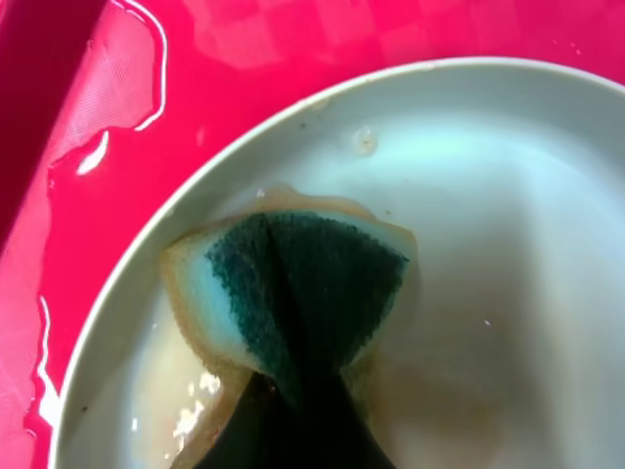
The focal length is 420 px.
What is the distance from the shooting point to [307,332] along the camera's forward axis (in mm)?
83

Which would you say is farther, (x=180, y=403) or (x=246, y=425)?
(x=180, y=403)

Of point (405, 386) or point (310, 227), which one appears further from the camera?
point (405, 386)

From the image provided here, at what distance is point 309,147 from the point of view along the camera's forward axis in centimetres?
9.8

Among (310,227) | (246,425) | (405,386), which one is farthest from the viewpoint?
(405,386)

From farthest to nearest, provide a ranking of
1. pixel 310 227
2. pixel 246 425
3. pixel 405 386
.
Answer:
pixel 405 386
pixel 310 227
pixel 246 425

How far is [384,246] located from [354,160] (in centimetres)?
2.2

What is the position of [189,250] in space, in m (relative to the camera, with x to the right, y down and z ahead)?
(-0.026, 0.003, 0.090)

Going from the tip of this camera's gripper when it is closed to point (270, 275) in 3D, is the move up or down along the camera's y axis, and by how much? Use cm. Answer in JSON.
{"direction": "up", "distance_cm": 2.6}

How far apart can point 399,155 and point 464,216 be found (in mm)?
23

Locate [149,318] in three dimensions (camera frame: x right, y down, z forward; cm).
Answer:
(-3.9, 2.0, 9.9)

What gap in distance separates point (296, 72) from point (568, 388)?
4.52 inches

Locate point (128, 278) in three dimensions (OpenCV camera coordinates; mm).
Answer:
(-42, 10, 95)

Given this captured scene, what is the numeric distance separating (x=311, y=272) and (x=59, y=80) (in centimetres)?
6.9

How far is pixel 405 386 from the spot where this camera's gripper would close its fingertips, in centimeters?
3.5

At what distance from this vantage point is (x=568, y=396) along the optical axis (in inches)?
4.81

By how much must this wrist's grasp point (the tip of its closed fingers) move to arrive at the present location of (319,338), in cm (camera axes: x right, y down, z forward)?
(0.5, -1.4, -1.2)

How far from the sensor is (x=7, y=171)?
8.8 cm

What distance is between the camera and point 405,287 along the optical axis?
0.360 ft

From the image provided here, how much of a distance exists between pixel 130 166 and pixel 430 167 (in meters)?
0.071

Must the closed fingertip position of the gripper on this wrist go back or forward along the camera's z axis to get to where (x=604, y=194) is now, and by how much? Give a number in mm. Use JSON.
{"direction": "forward", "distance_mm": 19}

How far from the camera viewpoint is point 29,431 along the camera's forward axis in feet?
0.326

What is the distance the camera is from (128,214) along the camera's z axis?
9.7 cm

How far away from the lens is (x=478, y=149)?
10.6 cm

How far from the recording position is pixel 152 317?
99 mm

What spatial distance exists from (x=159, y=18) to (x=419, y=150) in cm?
6.7

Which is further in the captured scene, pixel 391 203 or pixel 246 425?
pixel 391 203
